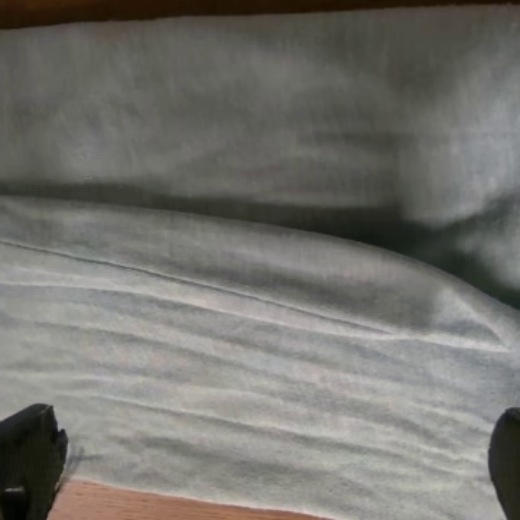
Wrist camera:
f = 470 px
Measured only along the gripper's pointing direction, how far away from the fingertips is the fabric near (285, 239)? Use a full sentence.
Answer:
The axial distance from the jaws to the fabric near (285, 239) is 6cm.
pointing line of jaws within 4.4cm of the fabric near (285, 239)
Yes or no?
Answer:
yes
